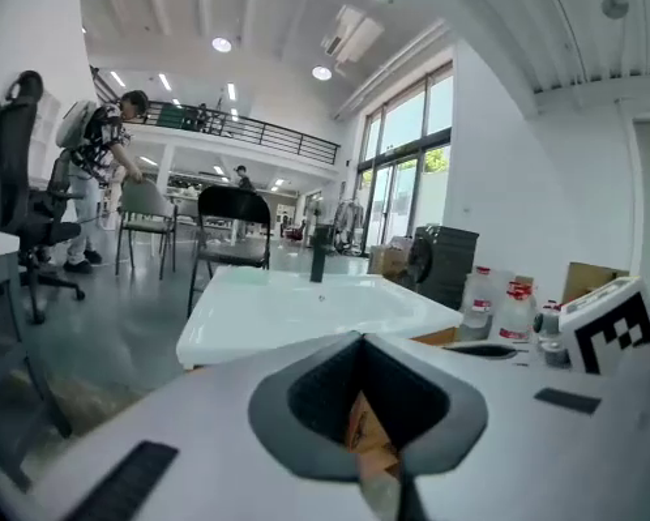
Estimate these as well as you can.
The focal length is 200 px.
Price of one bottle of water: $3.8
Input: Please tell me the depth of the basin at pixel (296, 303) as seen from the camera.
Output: 0.46 meters
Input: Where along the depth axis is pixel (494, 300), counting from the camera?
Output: 1.30 meters
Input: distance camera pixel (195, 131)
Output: 4.54 meters
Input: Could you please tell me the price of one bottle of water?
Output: One bottle of water costs $3.8.
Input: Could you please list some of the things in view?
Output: Chairs, a sink, people, bottles, windows, a railing and ceiling lights
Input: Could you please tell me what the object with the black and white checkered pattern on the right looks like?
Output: It is a white, box-like object with a black and white checkered marker on its side.
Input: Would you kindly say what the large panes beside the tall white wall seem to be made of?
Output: Clear glass
